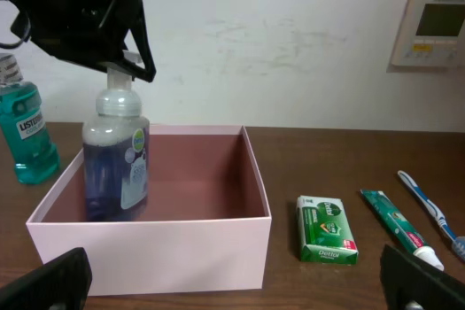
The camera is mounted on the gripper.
Measured sideways from the fingers, the position of the green packet near x=328, y=239 is 105 mm to the right.
From the end effector fingertips to the toothpaste tube near x=412, y=240 it is 305 mm.
Depth-wise, along the approach, the green packet near x=328, y=239 lies in front of the fingers by 168 mm.
